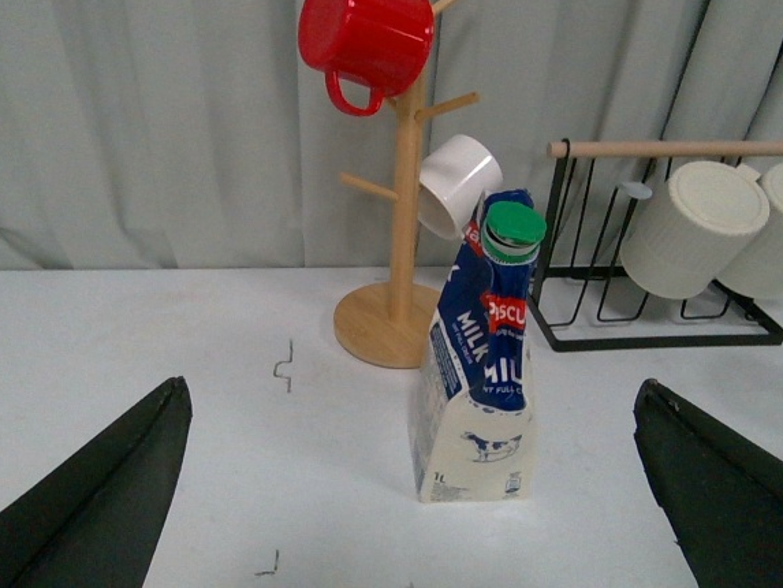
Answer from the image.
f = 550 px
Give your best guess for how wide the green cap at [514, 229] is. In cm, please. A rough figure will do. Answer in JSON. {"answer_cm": 3}
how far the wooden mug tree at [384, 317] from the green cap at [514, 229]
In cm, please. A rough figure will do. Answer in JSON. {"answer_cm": 26}
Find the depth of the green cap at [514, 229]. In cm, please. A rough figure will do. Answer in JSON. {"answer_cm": 27}
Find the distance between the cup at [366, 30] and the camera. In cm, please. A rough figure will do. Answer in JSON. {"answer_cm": 34}
